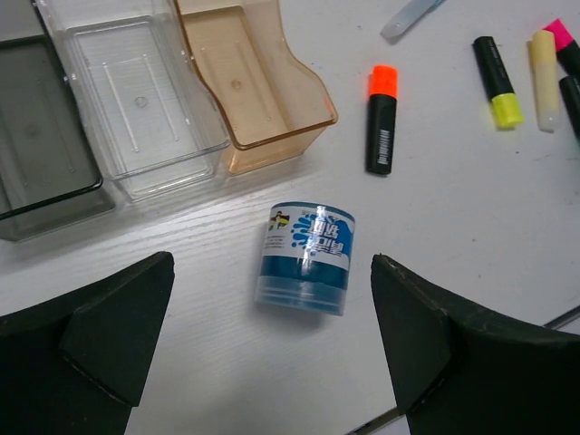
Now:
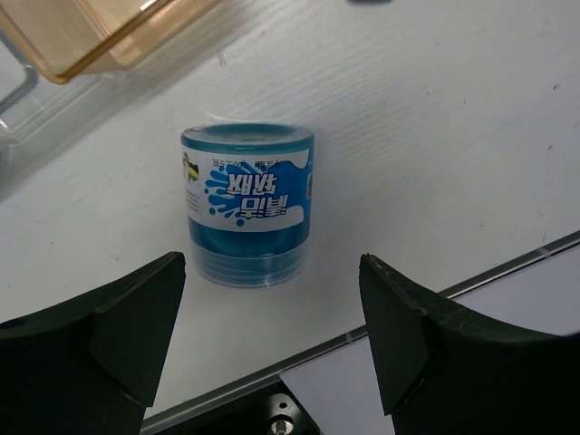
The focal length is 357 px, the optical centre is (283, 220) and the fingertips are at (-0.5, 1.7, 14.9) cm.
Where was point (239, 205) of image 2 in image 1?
[314, 241]
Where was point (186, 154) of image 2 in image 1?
[279, 211]
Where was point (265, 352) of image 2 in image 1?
out of view
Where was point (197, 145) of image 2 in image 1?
[290, 204]
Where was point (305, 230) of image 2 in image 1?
[343, 281]
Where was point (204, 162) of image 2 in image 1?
[295, 213]
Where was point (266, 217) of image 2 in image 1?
[330, 254]
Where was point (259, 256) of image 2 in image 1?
[320, 283]
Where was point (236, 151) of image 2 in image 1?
[317, 207]
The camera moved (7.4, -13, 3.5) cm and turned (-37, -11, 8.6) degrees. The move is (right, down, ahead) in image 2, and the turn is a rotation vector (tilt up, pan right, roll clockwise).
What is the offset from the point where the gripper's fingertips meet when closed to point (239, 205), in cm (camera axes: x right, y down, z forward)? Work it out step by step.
Same point in image 1: (314, 241)
Lens distortion: small
With the camera's turn undone = (314, 241) rotated by (37, 11, -8.6) degrees = (385, -35)
Shift in y = -35 - 205 = -240 px
Pixels from centre = -35 - 220 = -255 px
Depth = (focal length × move down - pixels from centre × move ahead) / shift = (357 × (-13) - (-255) × 3.5) / (-240) = (-4641 - (-892.5)) / (-240) = -3748.5 / (-240) = 15.6 cm
Right of the camera = (x - centre x) × depth / focal length = (239 - 283) × 15.6 / 357 = -1.9 cm
Down from the camera = (y - centre y) × depth / focal length = (205 - 220) × 15.6 / 357 = -0.7 cm
Offset = (right, down, depth) - fingertips = (-1.9, -0.7, 15.6) - (-0.5, 1.7, 14.9) = (-1.4, -2.4, 0.7) cm
If I closed now, would that point be between the fingertips? no
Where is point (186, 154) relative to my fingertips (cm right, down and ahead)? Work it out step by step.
Same point in image 1: (279, 211)
Lens distortion: small
With the camera's turn undone = (279, 211) rotated by (37, 11, -8.6) degrees = (336, -72)
Shift in y = -72 - 154 = -226 px
Pixels from centre = -72 - 220 = -292 px
Depth = (focal length × move down - pixels from centre × move ahead) / shift = (357 × (-13) - (-292) × 3.5) / (-226) = (-4641 - (-1022)) / (-226) = -3619 / (-226) = 16.0 cm
Right of the camera = (x - centre x) × depth / focal length = (186 - 283) × 16.0 / 357 = -4.3 cm
Down from the camera = (y - centre y) × depth / focal length = (154 - 220) × 16.0 / 357 = -3.0 cm
Offset = (right, down, depth) - fingertips = (-4.3, -3.0, 16.0) - (-0.5, 1.7, 14.9) = (-3.8, -4.7, 1.1) cm
If I closed now, would that point be between the fingertips? no
